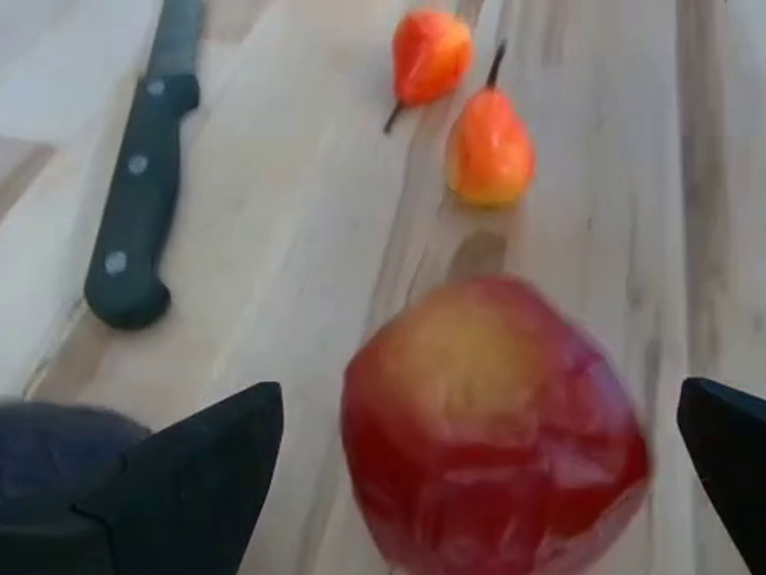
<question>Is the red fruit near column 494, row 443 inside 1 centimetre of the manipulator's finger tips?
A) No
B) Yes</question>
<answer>A)</answer>
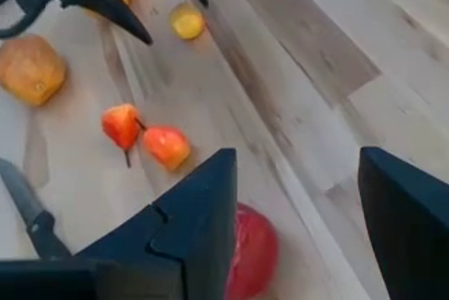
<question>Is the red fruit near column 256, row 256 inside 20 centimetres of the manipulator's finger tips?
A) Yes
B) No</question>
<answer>A)</answer>
